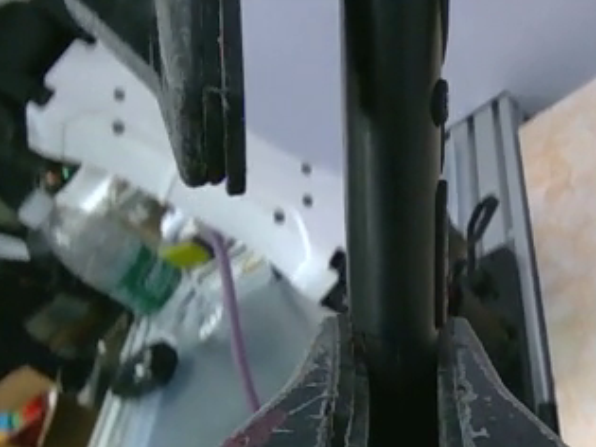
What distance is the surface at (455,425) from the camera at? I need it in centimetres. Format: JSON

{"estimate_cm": 9.2}

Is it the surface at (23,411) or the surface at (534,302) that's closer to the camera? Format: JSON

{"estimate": "surface at (534,302)"}

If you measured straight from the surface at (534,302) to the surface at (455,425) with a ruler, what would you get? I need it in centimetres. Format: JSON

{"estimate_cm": 49.8}

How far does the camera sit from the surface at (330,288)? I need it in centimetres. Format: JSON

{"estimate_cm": 49.0}

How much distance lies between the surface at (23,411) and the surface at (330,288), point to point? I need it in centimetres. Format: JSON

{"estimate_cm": 236.5}

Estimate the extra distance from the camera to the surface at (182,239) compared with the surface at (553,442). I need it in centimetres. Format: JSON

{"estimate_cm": 90.5}

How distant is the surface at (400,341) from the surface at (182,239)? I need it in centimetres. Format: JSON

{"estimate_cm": 88.7}

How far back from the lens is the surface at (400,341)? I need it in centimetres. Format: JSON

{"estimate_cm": 11.6}

